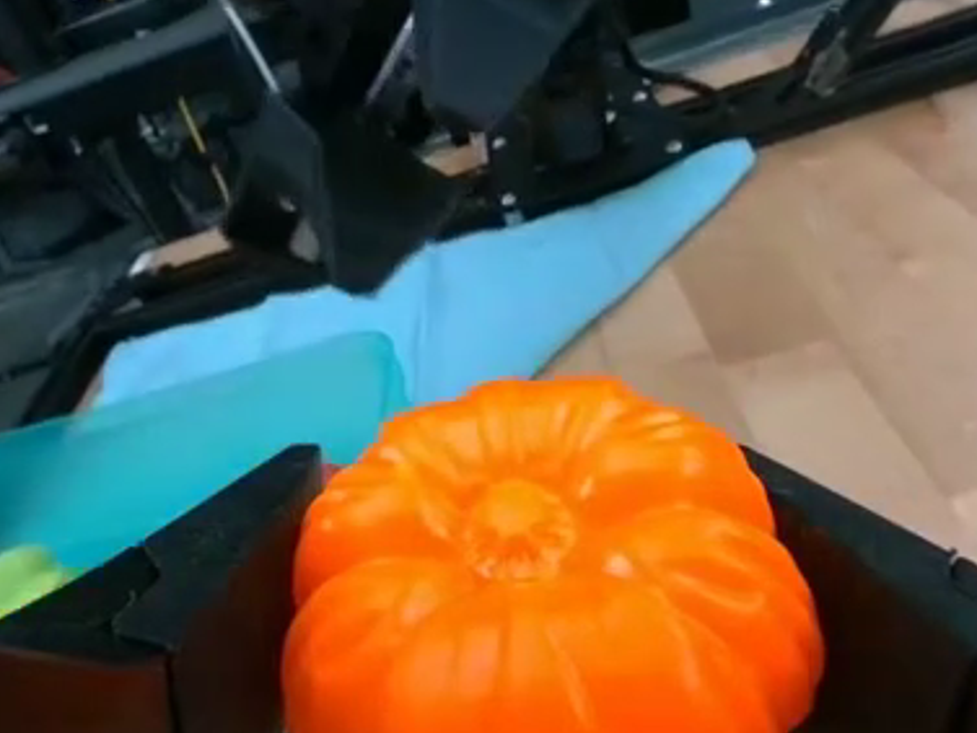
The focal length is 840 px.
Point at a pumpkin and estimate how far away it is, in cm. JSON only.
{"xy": [553, 641], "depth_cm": 6.4}
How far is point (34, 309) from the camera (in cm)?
325.5
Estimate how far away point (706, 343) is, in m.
0.382
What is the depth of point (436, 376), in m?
0.424
